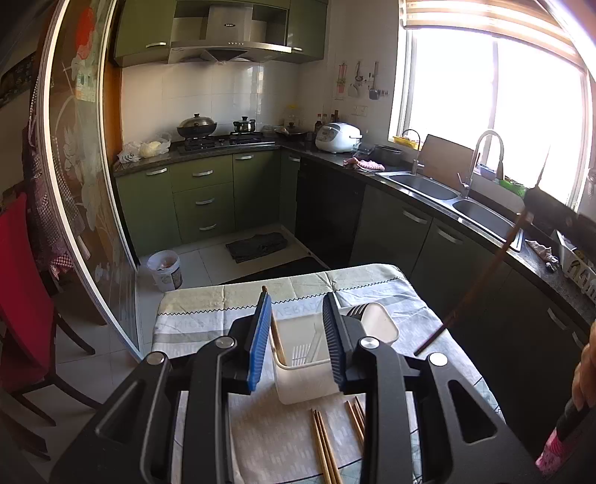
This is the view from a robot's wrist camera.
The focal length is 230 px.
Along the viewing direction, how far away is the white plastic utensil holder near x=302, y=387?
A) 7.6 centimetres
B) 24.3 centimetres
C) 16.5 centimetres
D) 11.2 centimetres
B) 24.3 centimetres
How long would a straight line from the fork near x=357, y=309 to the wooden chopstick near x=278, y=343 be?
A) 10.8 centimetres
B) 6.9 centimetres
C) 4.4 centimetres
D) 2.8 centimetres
A) 10.8 centimetres
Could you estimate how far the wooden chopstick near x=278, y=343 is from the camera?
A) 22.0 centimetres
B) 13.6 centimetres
A) 22.0 centimetres
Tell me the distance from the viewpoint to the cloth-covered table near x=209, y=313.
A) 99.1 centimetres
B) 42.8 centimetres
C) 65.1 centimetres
B) 42.8 centimetres
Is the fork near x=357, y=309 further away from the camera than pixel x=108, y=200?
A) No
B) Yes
A) No
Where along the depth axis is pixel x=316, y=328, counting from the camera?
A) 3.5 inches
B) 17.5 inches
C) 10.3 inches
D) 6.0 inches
C) 10.3 inches
